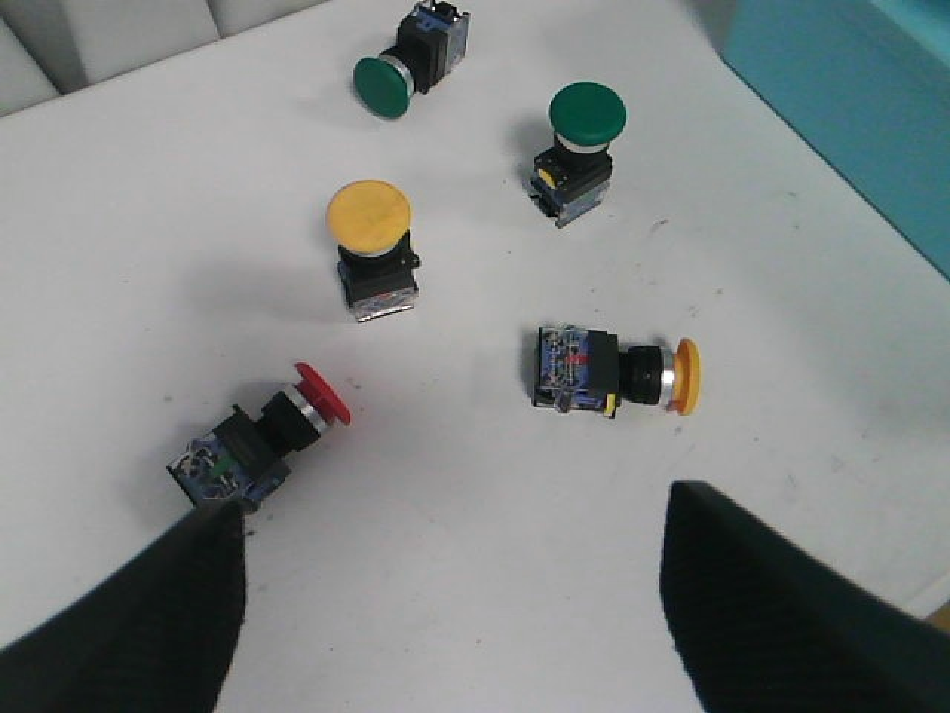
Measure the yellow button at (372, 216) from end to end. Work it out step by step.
Actual size ≈ 3.7 cm
Edges: (327, 216), (410, 216)
Size in the image = 410 − 327 = 83 px
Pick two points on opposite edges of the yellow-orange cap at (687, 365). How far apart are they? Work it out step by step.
Actual size ≈ 3.6 cm
Edges: (684, 415), (689, 339)
Size in the image = √((689 − 684)² + (415 − 339)²) = 76 px
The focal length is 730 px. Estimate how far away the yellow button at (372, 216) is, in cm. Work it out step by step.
Distance = focal length × actual size / size in the image = 730 × 3.7 / 83 = 32.5 cm
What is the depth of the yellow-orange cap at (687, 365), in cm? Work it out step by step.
Distance = focal length × actual size / size in the image = 730 × 3.6 / 76 = 34.6 cm
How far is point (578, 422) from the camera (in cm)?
36.3
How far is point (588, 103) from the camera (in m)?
0.359
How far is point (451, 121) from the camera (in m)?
0.441
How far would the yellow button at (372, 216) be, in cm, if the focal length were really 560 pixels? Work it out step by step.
Distance = focal length × actual size / size in the image = 560 × 3.7 / 83 = 25.0 cm
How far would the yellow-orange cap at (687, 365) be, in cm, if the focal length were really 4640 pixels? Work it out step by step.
Distance = focal length × actual size / size in the image = 4640 × 3.6 / 76 = 219.8 cm
